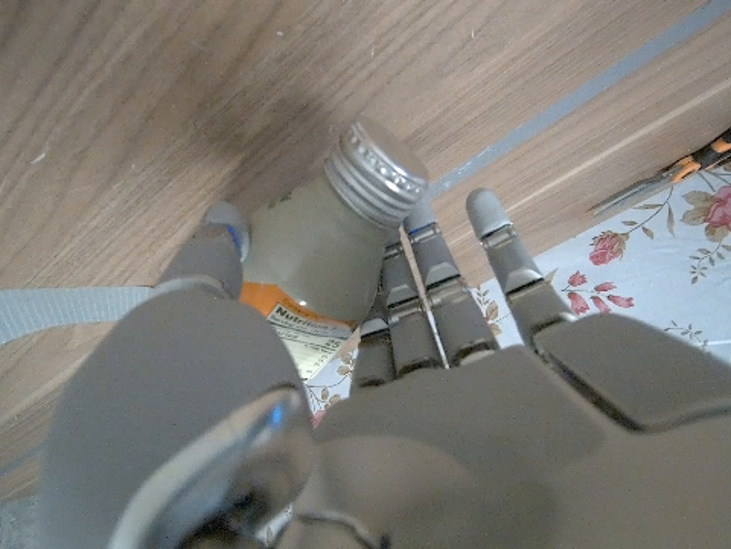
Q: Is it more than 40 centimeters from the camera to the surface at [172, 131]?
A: no
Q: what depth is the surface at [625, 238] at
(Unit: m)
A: roughly 0.445 meters
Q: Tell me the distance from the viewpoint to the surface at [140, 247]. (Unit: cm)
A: roughly 20.8 centimeters
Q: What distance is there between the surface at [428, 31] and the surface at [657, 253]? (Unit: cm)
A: roughly 42.0 centimeters
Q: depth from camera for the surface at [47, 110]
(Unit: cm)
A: roughly 13.0 centimeters
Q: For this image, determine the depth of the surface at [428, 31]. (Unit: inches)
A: roughly 6.5 inches
